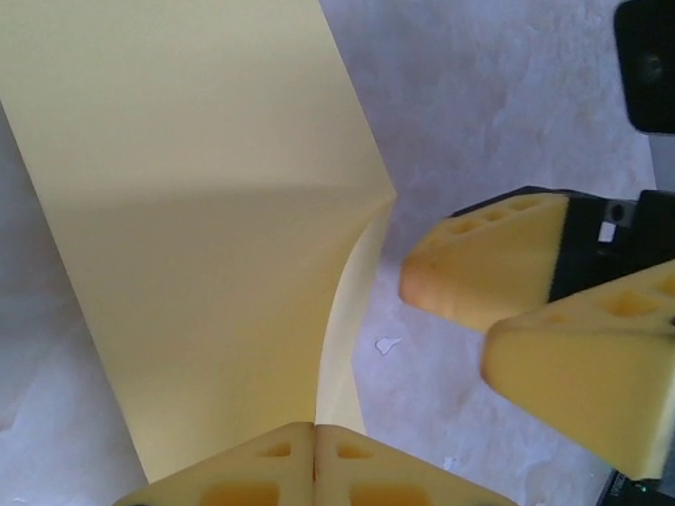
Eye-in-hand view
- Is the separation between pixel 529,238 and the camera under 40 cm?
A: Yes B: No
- A: Yes
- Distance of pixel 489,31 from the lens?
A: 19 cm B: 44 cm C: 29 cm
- C: 29 cm
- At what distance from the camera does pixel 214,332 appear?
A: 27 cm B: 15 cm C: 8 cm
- B: 15 cm
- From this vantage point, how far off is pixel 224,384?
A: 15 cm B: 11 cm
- A: 15 cm
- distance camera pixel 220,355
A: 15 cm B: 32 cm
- A: 15 cm
